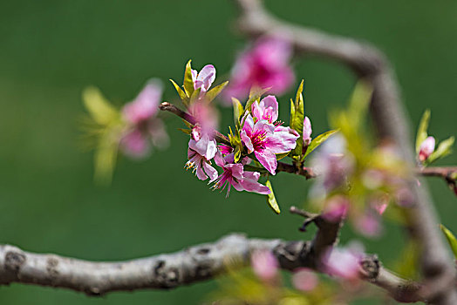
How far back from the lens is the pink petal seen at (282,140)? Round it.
Approx. 43 centimeters
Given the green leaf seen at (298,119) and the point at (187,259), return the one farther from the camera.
The point at (187,259)
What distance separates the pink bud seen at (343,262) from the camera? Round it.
Approx. 47 centimeters
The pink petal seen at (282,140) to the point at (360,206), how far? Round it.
Approx. 7 centimeters
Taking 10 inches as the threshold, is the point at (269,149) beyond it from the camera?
Yes
